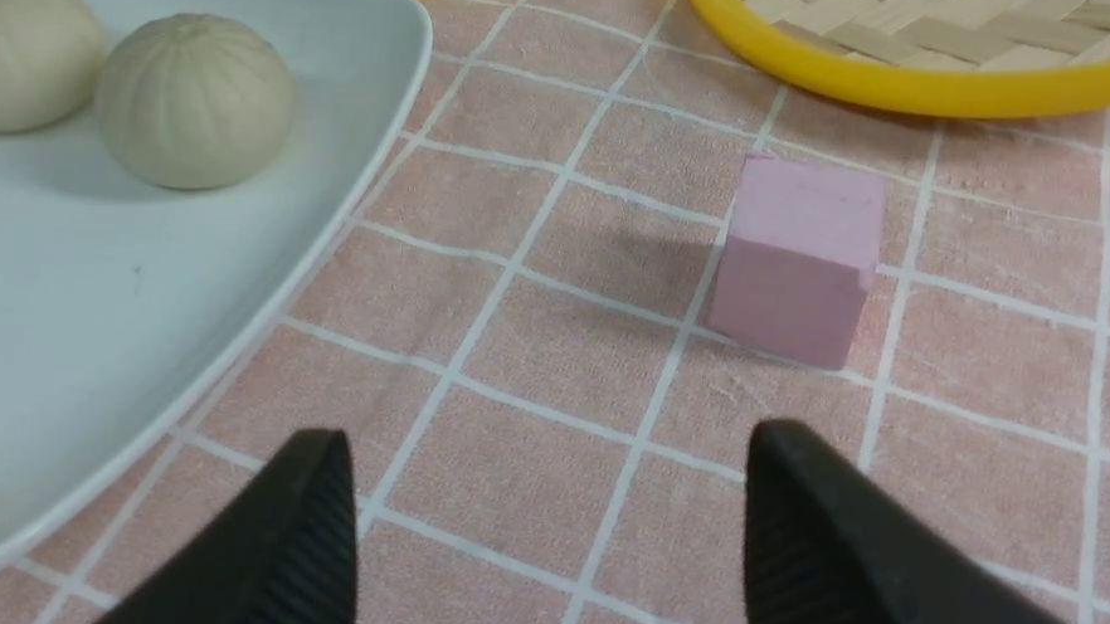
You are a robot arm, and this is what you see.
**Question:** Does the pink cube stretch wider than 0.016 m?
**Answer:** Yep

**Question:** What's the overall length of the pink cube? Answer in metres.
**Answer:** 0.048

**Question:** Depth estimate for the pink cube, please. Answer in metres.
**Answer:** 0.267

